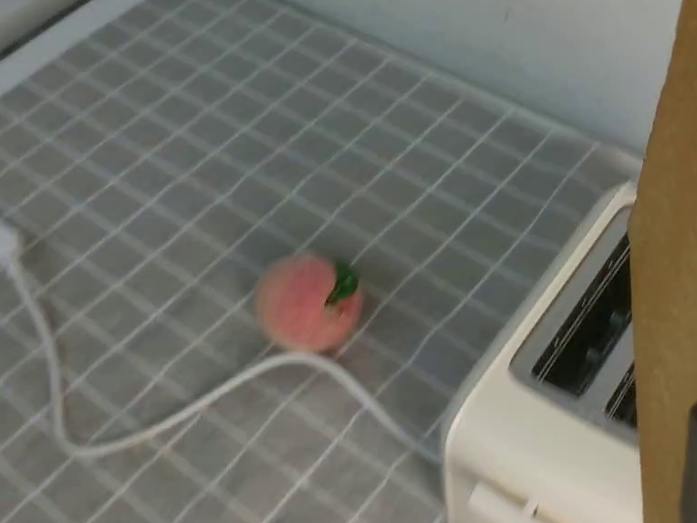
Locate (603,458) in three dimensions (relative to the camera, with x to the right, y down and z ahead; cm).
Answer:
(12.1, 9.4, 38.2)

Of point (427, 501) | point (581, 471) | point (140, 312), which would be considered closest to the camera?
point (581, 471)

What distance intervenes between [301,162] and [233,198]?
70 mm

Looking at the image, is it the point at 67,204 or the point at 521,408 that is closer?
the point at 521,408

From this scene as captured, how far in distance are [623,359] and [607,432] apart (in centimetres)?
4.3

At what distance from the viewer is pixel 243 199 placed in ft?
2.48

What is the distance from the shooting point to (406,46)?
33.06 inches

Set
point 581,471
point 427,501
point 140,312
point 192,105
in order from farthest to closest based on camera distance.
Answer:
point 192,105, point 140,312, point 427,501, point 581,471

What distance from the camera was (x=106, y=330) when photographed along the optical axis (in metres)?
0.69

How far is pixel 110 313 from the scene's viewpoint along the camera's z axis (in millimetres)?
703

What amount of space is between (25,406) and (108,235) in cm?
16.5

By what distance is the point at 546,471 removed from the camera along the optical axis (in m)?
0.39

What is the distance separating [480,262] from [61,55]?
0.54 meters

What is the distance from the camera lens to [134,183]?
0.79 meters

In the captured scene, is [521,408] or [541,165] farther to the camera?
[541,165]

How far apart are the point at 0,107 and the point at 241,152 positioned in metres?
0.28

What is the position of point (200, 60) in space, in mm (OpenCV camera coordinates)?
(-152, -209, 891)

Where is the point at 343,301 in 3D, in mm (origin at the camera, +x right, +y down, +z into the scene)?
(-3, 29, 606)

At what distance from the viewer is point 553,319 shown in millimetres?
429

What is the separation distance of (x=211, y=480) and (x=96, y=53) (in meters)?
0.53

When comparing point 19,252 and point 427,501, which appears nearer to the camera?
point 427,501

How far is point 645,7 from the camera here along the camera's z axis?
603 millimetres

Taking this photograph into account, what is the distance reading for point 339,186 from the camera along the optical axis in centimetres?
74.3
